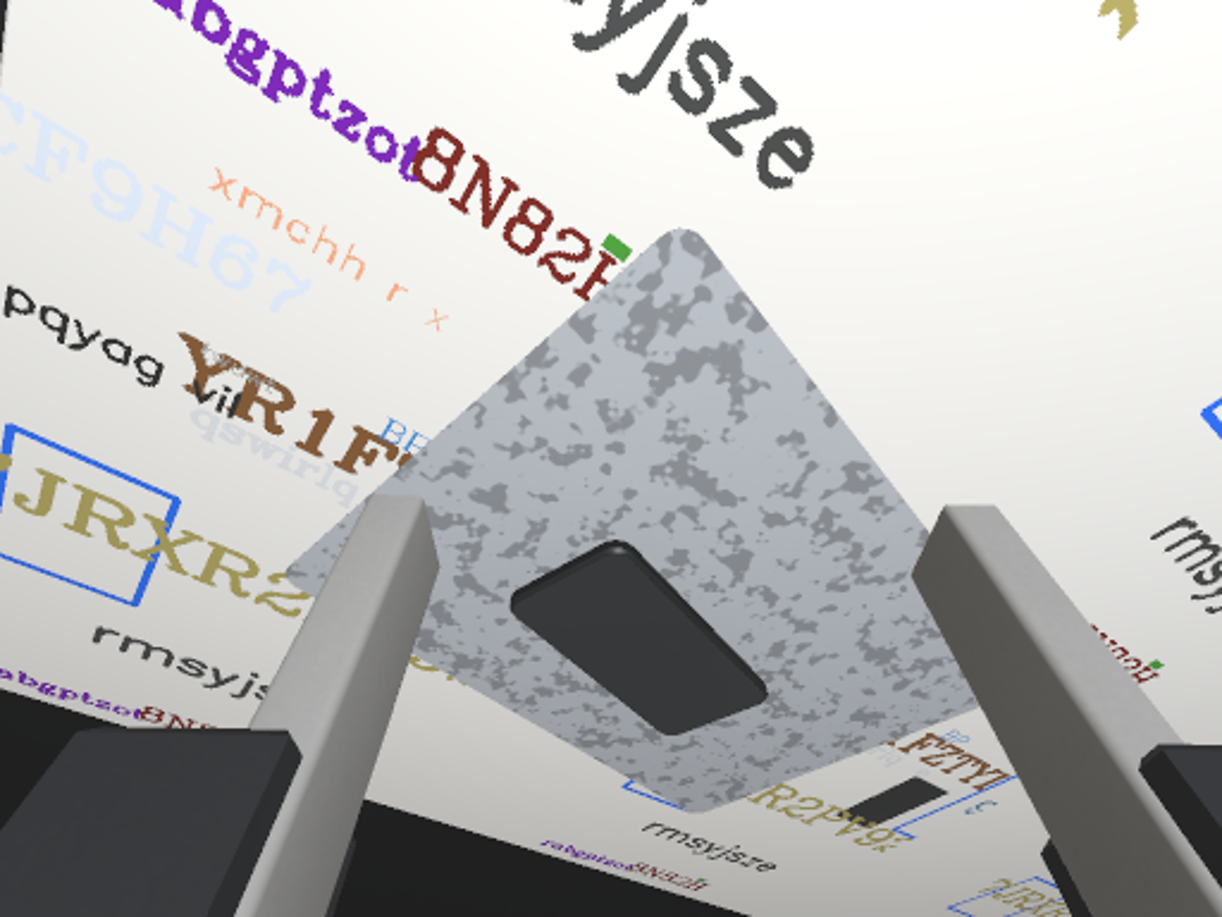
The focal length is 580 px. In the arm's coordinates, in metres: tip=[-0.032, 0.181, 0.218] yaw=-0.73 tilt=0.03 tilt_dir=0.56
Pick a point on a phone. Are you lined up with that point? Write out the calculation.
Phone: at (638, 638)
Where the gripper would land: (641, 265)
Error right in the image ≈ 0.006 m
Error up in the image ≈ -0.180 m
Image right, in the arm's axes = (cos(yaw), sin(yaw)) = (cos(-0.73), sin(-0.73)) = (0.745, -0.667)
Image up, in the arm's axes = (-sin(yaw), cos(yaw)) = (0.667, 0.745)
Move = error right × image right + error up × image up = 0.006 × (0.745, -0.667) + (-0.180) × (0.667, 0.745) = (-0.116, -0.138) m
Goal = tip + move = (-0.032, 0.181) + (-0.116, -0.138) = (-0.148, 0.043) m
Distance to move = √((-0.116)² + (-0.138)²) = 0.180 m
Lined up (within 0.02 m)? 0.180 ≥ 0.02, so no
